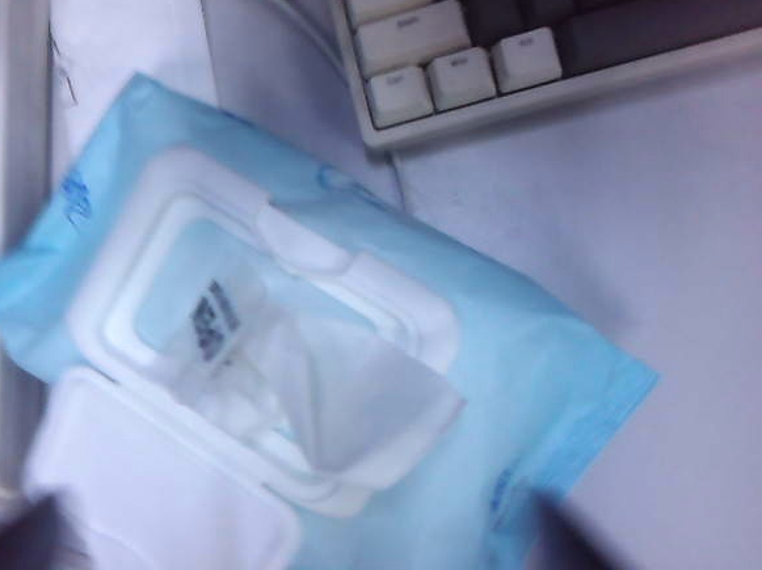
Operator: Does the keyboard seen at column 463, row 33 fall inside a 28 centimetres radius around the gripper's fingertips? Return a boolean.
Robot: true
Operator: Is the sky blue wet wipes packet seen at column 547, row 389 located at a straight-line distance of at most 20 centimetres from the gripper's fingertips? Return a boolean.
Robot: true
